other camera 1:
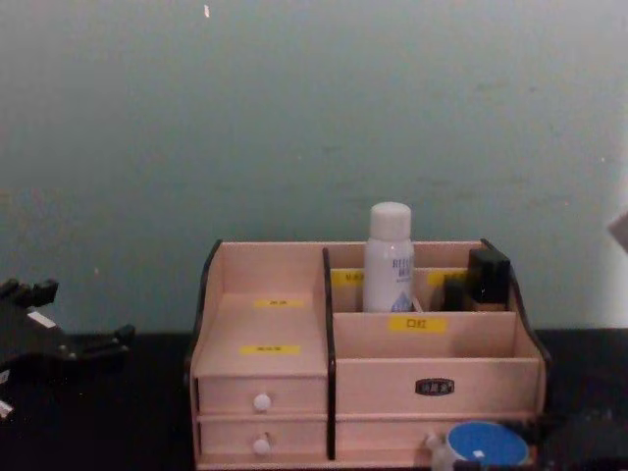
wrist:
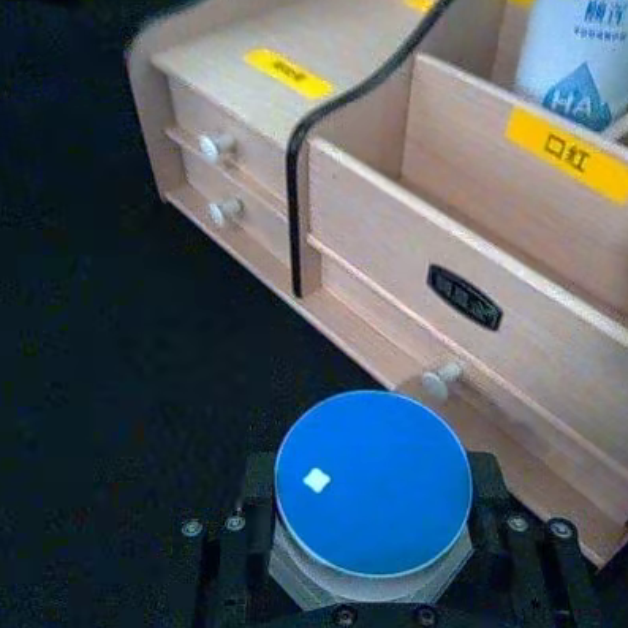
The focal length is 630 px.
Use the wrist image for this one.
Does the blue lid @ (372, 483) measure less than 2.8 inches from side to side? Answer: yes
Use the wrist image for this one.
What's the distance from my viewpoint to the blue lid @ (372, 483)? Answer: about 6.0 inches
